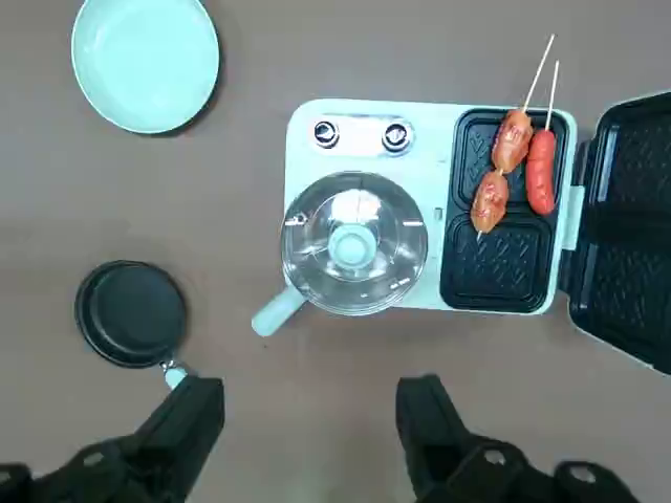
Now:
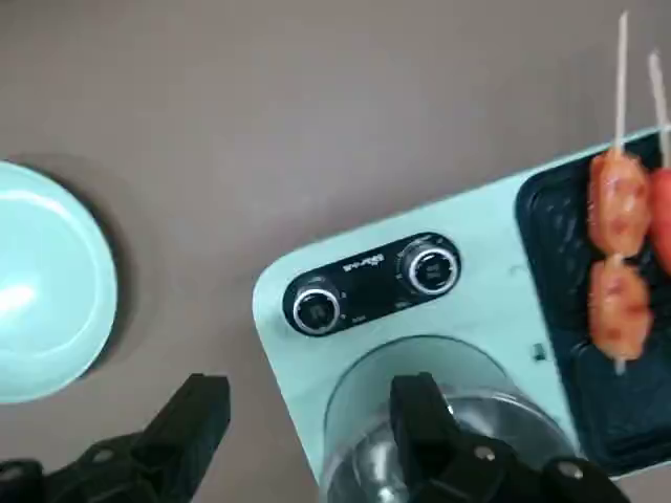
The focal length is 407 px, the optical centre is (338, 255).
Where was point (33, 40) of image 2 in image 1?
out of view
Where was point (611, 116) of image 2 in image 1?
[542, 104]
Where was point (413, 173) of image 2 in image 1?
[412, 91]
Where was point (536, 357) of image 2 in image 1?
[437, 217]
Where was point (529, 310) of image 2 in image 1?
[442, 186]
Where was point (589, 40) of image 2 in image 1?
[546, 53]
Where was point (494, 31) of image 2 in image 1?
[493, 25]
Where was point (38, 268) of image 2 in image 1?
[173, 58]
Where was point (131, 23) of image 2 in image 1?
out of view
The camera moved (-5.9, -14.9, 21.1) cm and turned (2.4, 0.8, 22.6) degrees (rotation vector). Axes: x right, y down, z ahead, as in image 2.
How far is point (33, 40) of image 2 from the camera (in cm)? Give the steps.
In image 1: out of view, so can't triangulate
Depth ≈ 32.4 cm
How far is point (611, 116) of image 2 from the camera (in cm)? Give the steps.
In image 1: (542, 104)
Lens distortion: small
With the camera's turn undone = (542, 104) rotated by (-2.4, -0.8, -22.6) degrees = (463, 60)
Shift in x = 463 - 611 = -148 px
Pixels from centre = 463 - 338 = 125 px
Depth = (focal length * move right - pixels from centre * move ahead) / shift = (407 * (-5.9) - 125 * 21.1) / (-148) = (-2401.3 - 2637.5) / (-148) = -5038.8 / (-148) = 34.0 cm
